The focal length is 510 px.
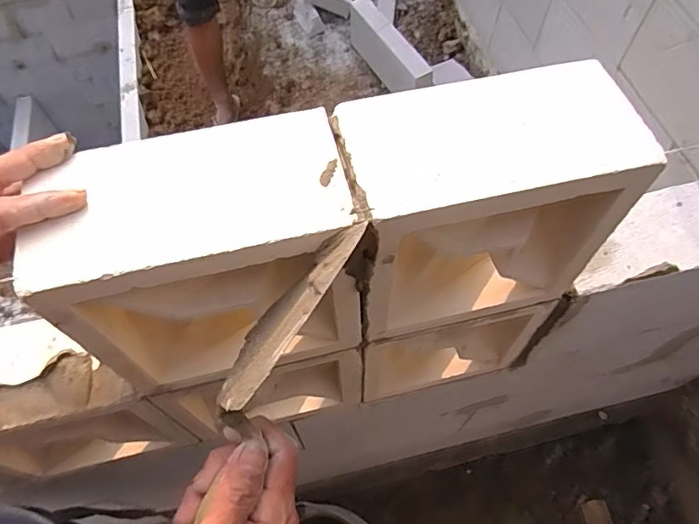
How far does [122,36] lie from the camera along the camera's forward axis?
7.132ft

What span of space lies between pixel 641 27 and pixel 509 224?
943 mm

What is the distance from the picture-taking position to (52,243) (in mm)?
301

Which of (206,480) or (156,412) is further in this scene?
(156,412)

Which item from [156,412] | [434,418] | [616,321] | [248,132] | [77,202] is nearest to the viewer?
[77,202]

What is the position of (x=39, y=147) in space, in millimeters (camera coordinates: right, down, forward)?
(-193, -71, 316)

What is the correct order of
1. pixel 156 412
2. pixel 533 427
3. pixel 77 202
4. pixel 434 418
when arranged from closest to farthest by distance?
pixel 77 202, pixel 156 412, pixel 434 418, pixel 533 427

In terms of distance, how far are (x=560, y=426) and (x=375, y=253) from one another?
103.4 centimetres

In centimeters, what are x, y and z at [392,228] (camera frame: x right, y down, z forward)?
(2.7, -2.1, 31.5)

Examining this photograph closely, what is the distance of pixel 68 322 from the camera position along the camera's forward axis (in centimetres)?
31.8

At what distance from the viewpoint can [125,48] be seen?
212.8 cm

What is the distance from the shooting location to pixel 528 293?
0.468 m

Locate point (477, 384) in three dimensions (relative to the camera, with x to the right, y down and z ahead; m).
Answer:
(0.193, 0.184, 0.764)

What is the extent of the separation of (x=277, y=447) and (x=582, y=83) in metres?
0.323

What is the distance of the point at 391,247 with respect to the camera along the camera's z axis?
0.336 m

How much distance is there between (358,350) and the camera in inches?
18.84

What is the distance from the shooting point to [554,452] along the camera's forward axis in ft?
4.059

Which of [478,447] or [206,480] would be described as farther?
[478,447]

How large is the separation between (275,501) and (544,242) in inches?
10.51

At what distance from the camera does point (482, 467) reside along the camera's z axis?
4.043 ft

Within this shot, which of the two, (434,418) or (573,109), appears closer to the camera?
(573,109)

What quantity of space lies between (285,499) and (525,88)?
31.9 centimetres

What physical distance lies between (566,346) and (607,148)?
0.397 meters
